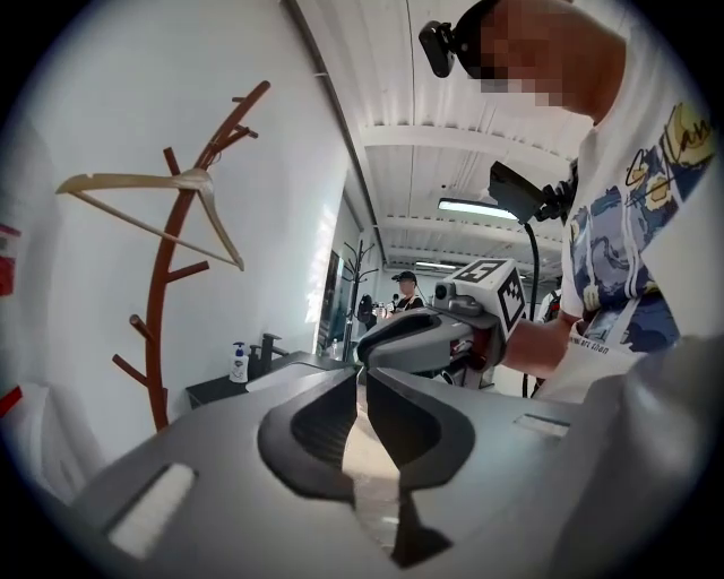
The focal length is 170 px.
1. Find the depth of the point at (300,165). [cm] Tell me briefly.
Estimated at 91.3 cm.
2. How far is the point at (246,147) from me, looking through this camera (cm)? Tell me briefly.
52.2 cm.
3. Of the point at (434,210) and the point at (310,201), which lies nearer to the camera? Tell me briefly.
The point at (310,201) is nearer.
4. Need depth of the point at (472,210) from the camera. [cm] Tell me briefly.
The point at (472,210) sits about 192.2 cm away.
